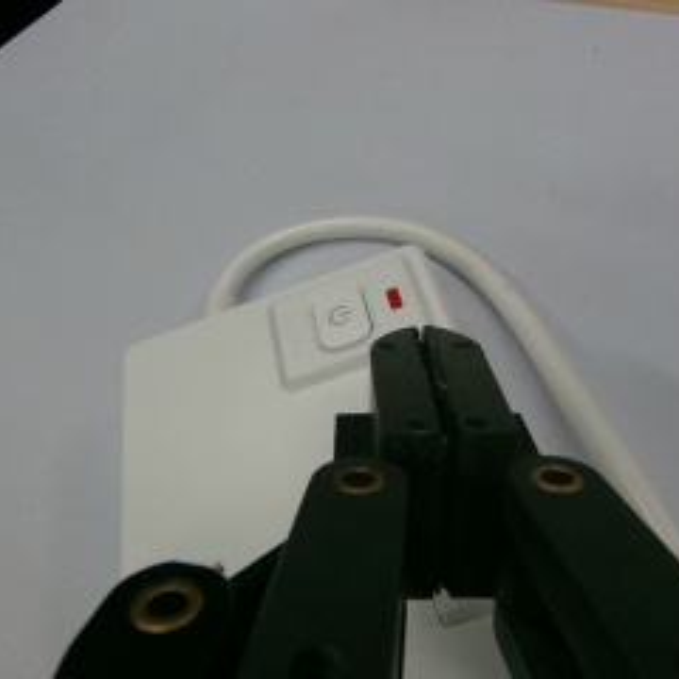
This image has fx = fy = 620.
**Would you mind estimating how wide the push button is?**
It's about 1.2 centimetres across.

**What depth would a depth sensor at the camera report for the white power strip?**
Roughly 14.8 centimetres.

